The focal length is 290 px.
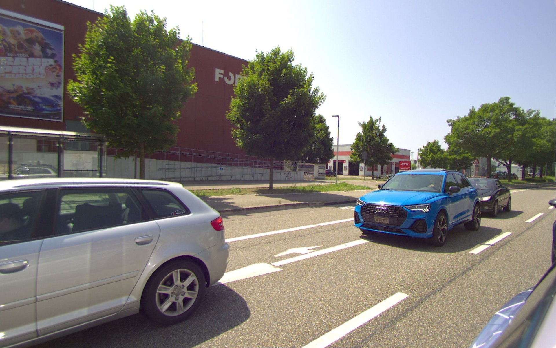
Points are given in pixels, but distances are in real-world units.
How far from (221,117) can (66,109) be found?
12.4 metres

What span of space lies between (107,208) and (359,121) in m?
39.7

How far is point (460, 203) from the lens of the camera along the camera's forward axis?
683 centimetres

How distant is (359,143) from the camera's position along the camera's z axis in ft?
130

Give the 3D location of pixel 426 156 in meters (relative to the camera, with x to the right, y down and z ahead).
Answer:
(29.21, -2.59, 54.93)

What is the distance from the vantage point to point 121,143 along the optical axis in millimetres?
12388

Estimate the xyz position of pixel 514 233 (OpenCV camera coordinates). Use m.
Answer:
(6.01, 1.51, 7.21)

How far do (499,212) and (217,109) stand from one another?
23.5m

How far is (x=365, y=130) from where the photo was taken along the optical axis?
130ft

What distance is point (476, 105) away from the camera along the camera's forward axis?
39.5m

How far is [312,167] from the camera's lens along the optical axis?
110 feet

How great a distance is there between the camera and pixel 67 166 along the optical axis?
11.3 metres

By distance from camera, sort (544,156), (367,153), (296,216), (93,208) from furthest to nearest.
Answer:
(544,156)
(367,153)
(296,216)
(93,208)

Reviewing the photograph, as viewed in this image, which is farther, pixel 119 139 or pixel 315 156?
pixel 315 156

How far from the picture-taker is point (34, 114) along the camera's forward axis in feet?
62.9

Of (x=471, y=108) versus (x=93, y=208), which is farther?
(x=471, y=108)

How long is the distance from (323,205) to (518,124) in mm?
33947

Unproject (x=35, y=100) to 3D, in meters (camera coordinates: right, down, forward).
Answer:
(-15.94, -4.47, 19.19)

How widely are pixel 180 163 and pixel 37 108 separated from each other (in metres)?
9.96

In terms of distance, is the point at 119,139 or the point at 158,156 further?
the point at 158,156

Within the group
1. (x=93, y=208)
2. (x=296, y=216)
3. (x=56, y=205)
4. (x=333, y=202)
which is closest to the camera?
(x=56, y=205)

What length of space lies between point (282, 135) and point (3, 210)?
13646 mm

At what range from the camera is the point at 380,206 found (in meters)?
6.26
